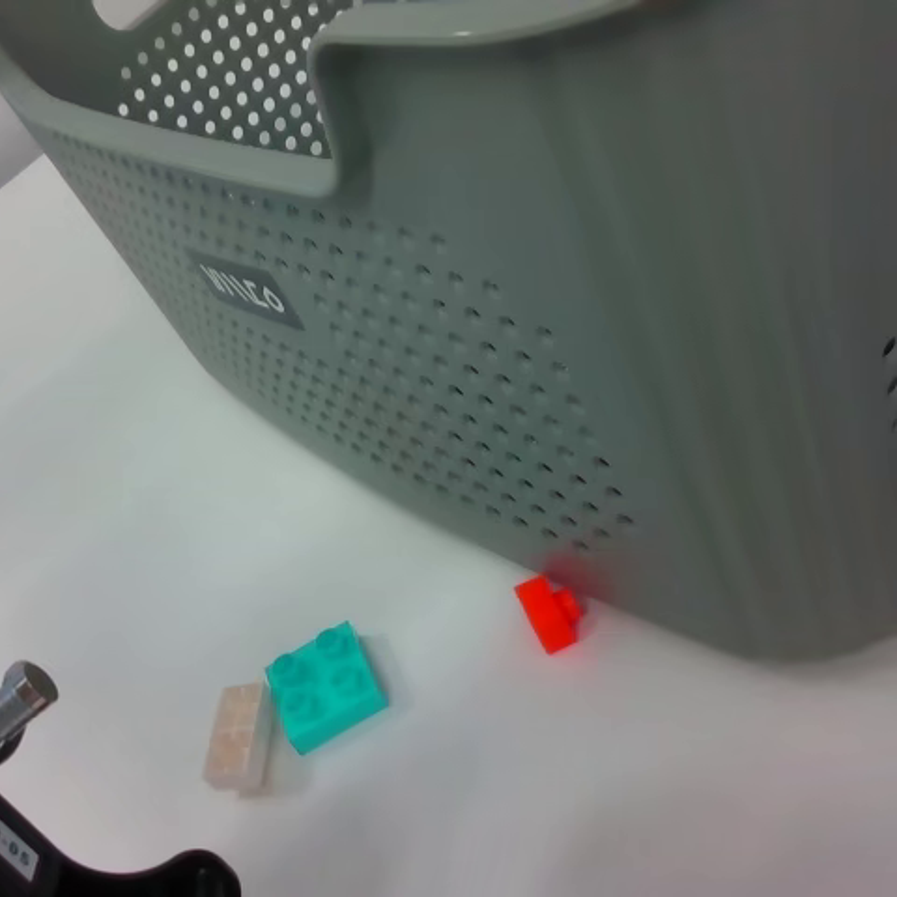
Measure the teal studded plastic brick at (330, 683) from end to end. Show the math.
Actual size: about 3.2 cm
Edges: (278, 713), (367, 662)
Size in pixels = sqrt((367 - 278)^2 + (713 - 662)^2) = 103 px
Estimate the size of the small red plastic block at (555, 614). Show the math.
Actual size: about 2.0 cm
Edges: (537, 578), (570, 643)
Size in pixels = sqrt((570 - 537)^2 + (643 - 578)^2) = 73 px
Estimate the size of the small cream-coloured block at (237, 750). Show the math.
Actual size: about 3.4 cm
Edges: (231, 789), (249, 684)
Size in pixels = sqrt((249 - 231)^2 + (789 - 684)^2) = 107 px
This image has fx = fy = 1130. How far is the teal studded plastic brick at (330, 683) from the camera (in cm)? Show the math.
Depth = focal length * actual size / size in pixels = 1130 * 3.2 / 103 = 35.1 cm
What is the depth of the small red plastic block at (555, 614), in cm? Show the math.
Depth = focal length * actual size / size in pixels = 1130 * 2.0 / 73 = 31.0 cm
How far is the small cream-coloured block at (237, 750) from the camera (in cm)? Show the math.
Depth = focal length * actual size / size in pixels = 1130 * 3.4 / 107 = 35.9 cm
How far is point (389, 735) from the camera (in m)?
0.336
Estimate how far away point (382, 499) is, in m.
0.405
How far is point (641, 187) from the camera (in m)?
0.183
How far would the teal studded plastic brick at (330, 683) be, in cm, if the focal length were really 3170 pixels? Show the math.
Depth = focal length * actual size / size in pixels = 3170 * 3.2 / 103 = 98.5 cm
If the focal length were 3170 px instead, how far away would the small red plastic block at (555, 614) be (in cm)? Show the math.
Depth = focal length * actual size / size in pixels = 3170 * 2.0 / 73 = 86.8 cm
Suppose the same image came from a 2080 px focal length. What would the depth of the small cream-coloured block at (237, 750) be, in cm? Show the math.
Depth = focal length * actual size / size in pixels = 2080 * 3.4 / 107 = 66.1 cm
